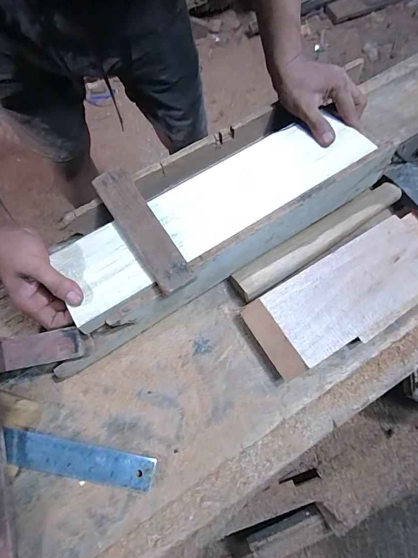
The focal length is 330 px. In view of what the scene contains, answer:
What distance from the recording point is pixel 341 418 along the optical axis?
0.45 m

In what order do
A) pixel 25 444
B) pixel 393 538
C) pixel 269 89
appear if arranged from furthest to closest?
pixel 269 89 → pixel 393 538 → pixel 25 444

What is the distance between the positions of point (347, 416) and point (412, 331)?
0.16 m

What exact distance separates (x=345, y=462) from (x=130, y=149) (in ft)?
4.23

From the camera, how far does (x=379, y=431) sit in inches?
30.56

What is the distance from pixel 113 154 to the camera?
4.529 feet

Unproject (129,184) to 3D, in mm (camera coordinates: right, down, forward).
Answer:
(-103, -121, 426)

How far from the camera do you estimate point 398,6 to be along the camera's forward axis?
1617mm

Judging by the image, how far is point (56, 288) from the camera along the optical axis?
367mm

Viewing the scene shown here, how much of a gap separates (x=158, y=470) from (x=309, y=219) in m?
0.39

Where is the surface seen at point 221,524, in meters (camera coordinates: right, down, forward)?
(0.022, 0.443, 0.602)

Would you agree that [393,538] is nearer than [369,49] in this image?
Yes

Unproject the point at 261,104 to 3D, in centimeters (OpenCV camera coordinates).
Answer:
(21.4, -72.2, 139.6)

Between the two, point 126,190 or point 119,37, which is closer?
point 126,190

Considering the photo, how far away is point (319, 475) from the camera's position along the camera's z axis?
813mm

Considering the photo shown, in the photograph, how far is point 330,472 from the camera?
2.658 ft

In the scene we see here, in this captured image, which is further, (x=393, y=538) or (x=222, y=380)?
(x=393, y=538)

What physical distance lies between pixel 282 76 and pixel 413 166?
9.82 inches

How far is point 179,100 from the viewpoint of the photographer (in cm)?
65.3

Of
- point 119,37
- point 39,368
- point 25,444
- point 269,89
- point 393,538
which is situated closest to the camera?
point 25,444

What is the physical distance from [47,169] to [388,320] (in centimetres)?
137.4

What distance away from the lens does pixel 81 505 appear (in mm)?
386

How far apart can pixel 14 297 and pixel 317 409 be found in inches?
15.84
